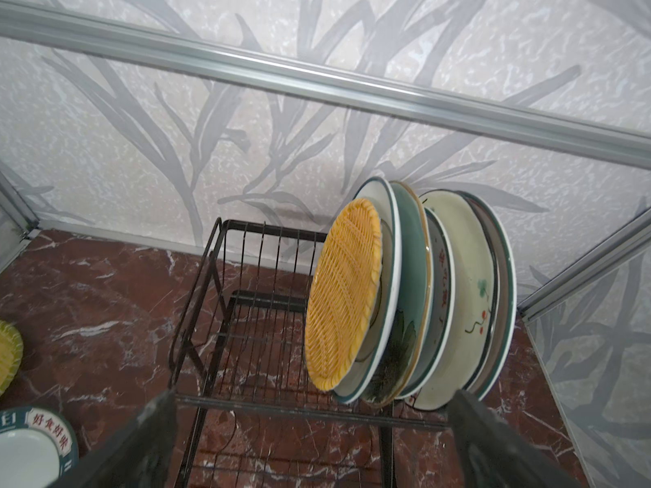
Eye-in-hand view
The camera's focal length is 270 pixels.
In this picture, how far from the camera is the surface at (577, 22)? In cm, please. ~32.9 cm.
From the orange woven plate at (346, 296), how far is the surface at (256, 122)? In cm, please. ~30.9 cm.
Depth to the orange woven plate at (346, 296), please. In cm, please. ~26.4 cm.
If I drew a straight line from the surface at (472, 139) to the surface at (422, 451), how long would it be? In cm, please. ~47.7 cm.
